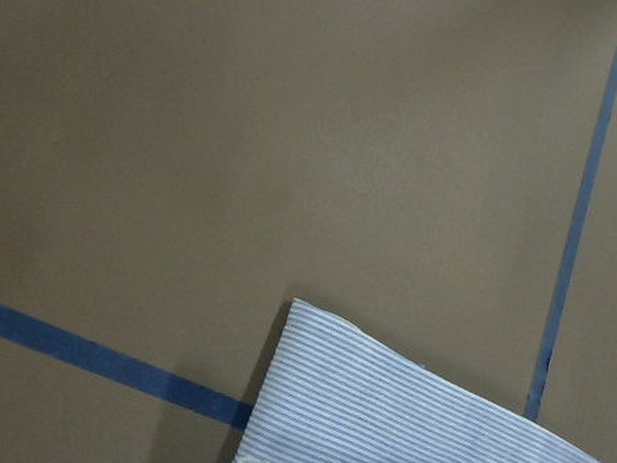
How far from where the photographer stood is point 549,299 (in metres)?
0.33

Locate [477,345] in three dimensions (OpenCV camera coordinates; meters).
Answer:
(0.084, 0.056, 0.309)

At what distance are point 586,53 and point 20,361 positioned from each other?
34.4 cm

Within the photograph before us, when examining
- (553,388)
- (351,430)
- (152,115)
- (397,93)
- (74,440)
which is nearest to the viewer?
(74,440)

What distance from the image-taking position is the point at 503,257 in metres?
0.32

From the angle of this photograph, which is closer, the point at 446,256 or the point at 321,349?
the point at 321,349

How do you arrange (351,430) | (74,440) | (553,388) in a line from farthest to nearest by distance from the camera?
(553,388)
(351,430)
(74,440)

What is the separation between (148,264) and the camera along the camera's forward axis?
247 mm

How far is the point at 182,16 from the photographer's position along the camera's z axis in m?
0.26

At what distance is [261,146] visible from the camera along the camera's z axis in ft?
0.89

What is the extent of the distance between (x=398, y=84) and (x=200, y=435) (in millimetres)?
182

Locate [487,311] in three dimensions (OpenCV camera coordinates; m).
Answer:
(0.090, 0.040, 0.312)

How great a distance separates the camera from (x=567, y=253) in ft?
1.12

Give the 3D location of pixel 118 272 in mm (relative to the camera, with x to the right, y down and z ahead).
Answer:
(-72, 15, 242)

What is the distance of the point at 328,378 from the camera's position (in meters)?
0.27

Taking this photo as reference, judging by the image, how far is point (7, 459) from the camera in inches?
8.67

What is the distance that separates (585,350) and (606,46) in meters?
0.19

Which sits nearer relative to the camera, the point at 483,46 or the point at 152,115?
the point at 152,115

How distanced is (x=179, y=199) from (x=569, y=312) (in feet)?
0.72

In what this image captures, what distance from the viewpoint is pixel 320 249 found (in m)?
0.28

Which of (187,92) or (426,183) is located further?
(426,183)

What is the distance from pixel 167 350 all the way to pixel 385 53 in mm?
171

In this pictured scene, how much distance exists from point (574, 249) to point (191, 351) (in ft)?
0.72
